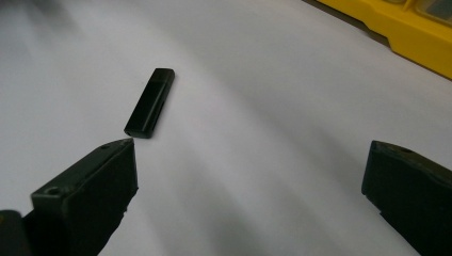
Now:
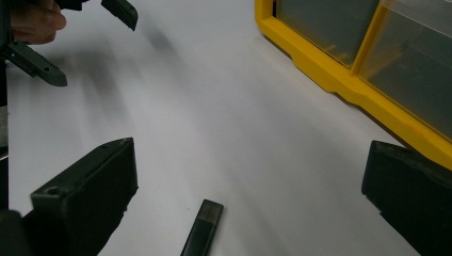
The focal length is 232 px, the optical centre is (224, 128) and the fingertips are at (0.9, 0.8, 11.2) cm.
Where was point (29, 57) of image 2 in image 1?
out of view
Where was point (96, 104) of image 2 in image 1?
[42, 23]
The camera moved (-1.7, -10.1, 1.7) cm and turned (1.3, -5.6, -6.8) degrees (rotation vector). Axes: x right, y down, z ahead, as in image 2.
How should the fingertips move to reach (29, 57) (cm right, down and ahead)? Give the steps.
In image 1: out of view, so can't triangulate
Depth ≈ 18.1 cm
Right of the camera ≈ -15.4 cm
Down from the camera ≈ -5.6 cm
Offset = (right, down, depth) - fingertips = (-15.4, -5.6, 18.1) - (0.9, 0.8, 11.2) = (-16.3, -6.4, 6.9) cm
Between the fingers? no
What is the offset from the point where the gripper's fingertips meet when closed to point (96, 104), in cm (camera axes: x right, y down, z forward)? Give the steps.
In image 1: (42, 23)
Lens distortion: small
Without the rotation = (42, 23) rotated by (-1.3, 5.6, 6.8) degrees = (90, 18)
Parallax in y = 18 - 104 = -86 px
Pixels from centre = 18 - 128 = -110 px
Depth = (focal length · move down - pixels from centre · move ahead) / parallax = (232 · (-10.1) - (-110) · 1.7) / (-86) = (-2343.2 - (-187)) / (-86) = -2156.2 / (-86) = 25.1 cm
Right of the camera ≈ -14.1 cm
Down from the camera ≈ -2.7 cm
Offset = (right, down, depth) - fingertips = (-14.1, -2.7, 25.1) - (0.9, 0.8, 11.2) = (-15.0, -3.5, 13.9) cm
Between the fingers? no
